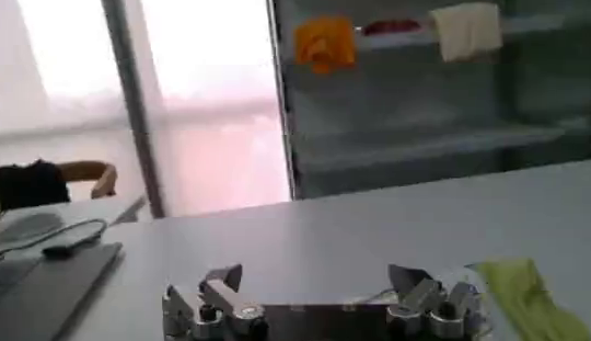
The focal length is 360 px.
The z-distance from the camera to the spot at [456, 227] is 0.46m.
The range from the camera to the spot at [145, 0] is 1.60m.
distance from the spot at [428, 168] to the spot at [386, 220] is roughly 1.14m
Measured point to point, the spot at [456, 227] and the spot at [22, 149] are 2.04m apart.
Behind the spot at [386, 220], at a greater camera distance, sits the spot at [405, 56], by 0.97m.
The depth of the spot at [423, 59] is 1.49m.
